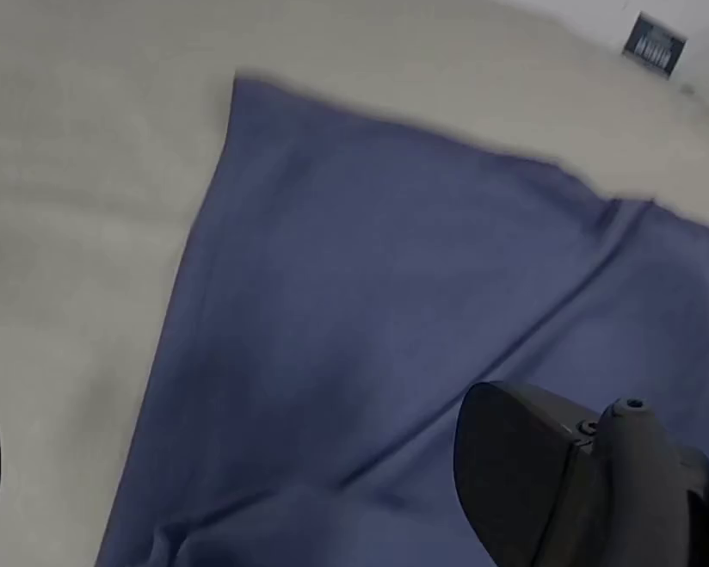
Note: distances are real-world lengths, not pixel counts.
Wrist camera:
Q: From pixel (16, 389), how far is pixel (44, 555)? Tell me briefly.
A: ~8.7 centimetres
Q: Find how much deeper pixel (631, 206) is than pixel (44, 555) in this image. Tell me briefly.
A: Roughly 30.3 centimetres farther from the camera.
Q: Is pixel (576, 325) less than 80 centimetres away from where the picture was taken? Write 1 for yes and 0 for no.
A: 1
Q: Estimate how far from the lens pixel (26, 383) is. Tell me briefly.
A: Close to 21.1 centimetres.
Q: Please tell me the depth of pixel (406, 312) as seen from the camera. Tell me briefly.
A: The camera is 33.0 centimetres from pixel (406, 312).
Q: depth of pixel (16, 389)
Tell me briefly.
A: Roughly 20.7 centimetres from the viewpoint.
